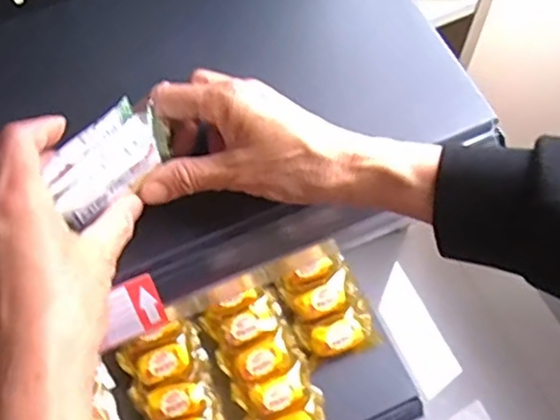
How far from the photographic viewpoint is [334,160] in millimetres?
363

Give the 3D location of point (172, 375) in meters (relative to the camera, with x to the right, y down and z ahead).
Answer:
(-0.151, 0.234, 0.906)

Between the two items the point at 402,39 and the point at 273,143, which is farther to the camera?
the point at 402,39

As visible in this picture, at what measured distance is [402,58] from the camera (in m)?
0.508

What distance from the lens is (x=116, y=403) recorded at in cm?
89.1

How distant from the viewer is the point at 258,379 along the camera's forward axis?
2.993 feet

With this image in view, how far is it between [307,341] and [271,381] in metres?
0.079

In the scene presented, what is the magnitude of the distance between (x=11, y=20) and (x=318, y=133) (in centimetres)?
26.9

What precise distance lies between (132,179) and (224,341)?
1.966 ft

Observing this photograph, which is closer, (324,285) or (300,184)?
(300,184)

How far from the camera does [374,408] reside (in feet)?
3.402

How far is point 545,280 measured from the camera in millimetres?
355

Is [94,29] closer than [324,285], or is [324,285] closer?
[94,29]

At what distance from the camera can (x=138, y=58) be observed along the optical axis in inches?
21.75

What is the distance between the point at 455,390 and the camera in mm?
2623

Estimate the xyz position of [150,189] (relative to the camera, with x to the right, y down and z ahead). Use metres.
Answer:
(-0.078, -0.012, 0.384)

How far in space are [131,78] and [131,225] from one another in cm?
23.7

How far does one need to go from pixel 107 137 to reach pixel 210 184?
0.212 feet

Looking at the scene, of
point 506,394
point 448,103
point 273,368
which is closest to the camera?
point 448,103

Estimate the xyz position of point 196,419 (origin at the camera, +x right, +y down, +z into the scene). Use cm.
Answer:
(-11.3, 28.5, 87.4)

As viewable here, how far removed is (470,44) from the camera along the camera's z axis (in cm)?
90.3

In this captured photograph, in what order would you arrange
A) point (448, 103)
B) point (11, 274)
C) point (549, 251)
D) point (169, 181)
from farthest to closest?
point (448, 103)
point (169, 181)
point (549, 251)
point (11, 274)

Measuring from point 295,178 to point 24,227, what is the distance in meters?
0.146
